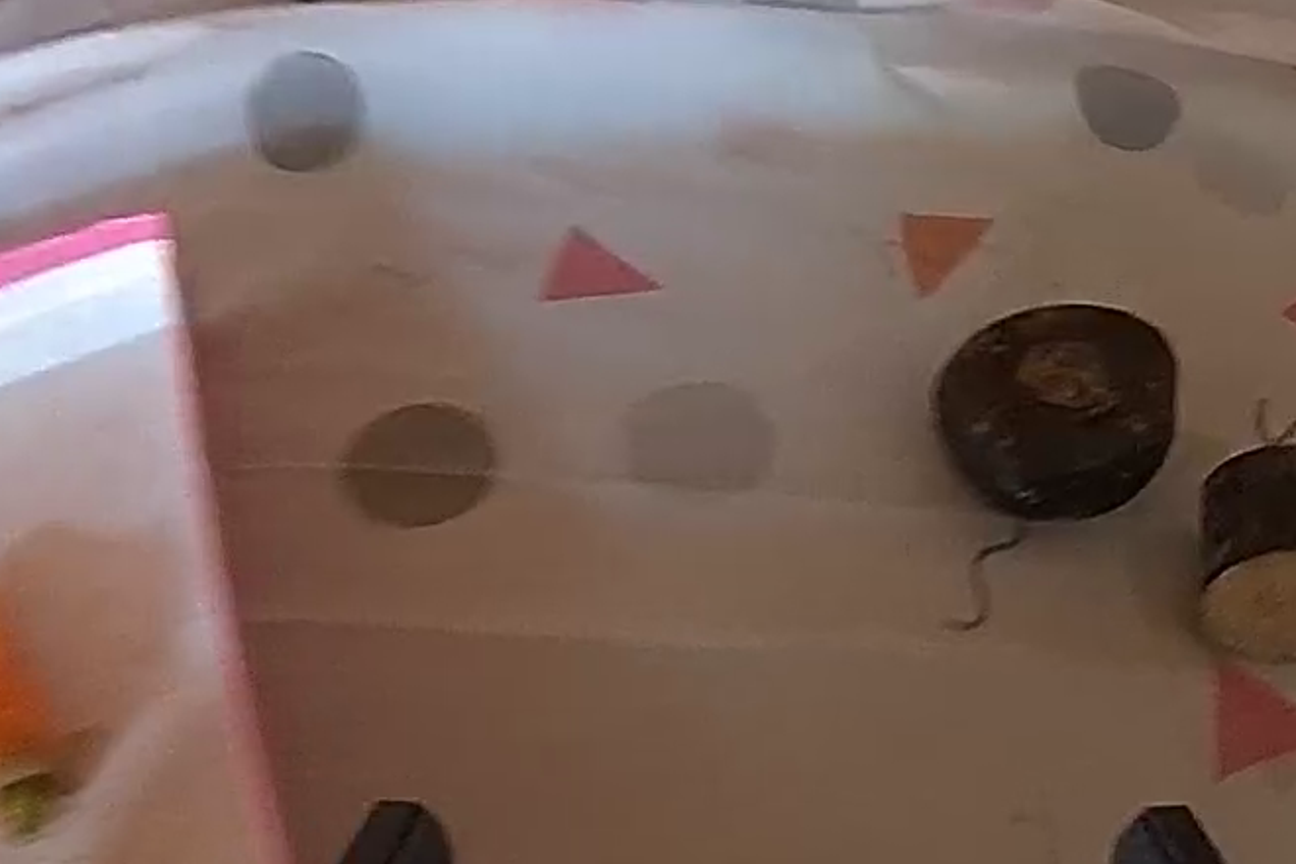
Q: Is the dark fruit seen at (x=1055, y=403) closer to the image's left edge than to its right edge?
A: No.
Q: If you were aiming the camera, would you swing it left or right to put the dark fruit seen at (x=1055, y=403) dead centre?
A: Right.
